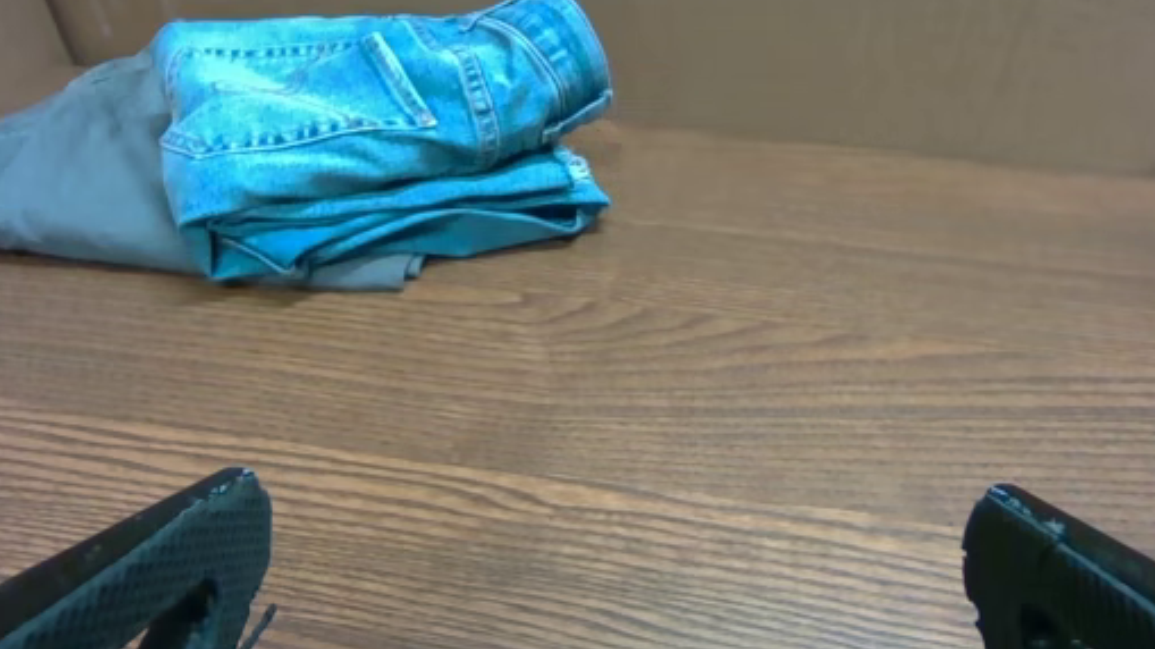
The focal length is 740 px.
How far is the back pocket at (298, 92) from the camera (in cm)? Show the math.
True size ≈ 12.8 cm
Edges: (172, 104), (411, 83)
Apparent size = √((411 - 172)² + (104 - 83)²) = 240 px
Distance from the camera = focal length · true size / apparent size = 740 · 12.8 / 240 = 39.5 cm
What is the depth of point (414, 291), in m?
0.40
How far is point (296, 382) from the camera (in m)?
0.34
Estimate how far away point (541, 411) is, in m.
0.33
